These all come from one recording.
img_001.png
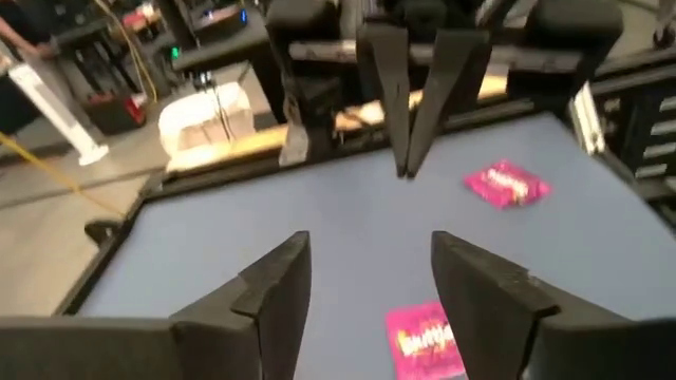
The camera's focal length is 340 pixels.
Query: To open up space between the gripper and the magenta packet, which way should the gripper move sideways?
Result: Left.
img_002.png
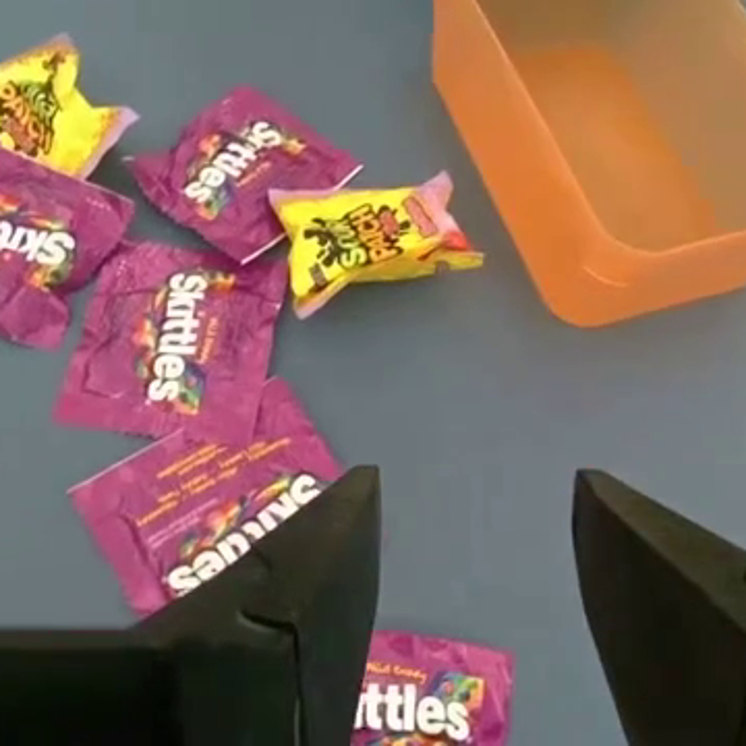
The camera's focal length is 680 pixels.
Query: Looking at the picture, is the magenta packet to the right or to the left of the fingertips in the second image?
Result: Left.
